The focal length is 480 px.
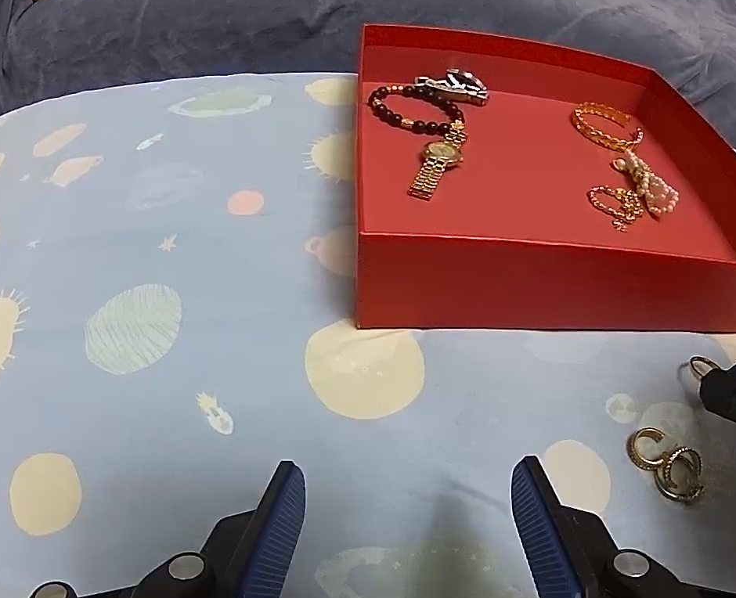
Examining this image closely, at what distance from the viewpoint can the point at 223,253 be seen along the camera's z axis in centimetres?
22.0

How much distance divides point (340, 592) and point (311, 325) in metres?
0.10

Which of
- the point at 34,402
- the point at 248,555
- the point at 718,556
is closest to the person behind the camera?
the point at 248,555

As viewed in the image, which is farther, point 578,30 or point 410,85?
point 578,30

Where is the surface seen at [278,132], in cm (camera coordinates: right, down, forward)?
(-5.8, -10.6, 29.2)

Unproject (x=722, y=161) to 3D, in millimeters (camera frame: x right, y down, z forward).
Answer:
(230, -99, 250)

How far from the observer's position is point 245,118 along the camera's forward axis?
30.5cm

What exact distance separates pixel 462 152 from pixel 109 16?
80.4cm

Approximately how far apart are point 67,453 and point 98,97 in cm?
32.8

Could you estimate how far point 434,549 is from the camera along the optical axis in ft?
0.45

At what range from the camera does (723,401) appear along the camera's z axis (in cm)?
15.2

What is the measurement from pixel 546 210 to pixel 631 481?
15.3cm

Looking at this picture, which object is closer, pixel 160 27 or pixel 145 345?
pixel 145 345

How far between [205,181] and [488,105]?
20.7 centimetres

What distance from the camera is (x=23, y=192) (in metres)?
0.26

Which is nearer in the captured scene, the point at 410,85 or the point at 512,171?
the point at 512,171

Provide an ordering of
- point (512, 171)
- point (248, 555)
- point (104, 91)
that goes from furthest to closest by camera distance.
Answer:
1. point (104, 91)
2. point (512, 171)
3. point (248, 555)

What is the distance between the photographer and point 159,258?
218mm

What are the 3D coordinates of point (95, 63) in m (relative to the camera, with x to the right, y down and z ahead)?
(-0.519, -0.457, 0.736)

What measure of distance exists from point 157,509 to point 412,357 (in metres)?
0.11

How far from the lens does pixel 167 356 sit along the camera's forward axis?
0.599 feet

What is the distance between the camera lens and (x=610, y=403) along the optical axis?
0.571ft

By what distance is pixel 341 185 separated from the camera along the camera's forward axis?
0.841ft
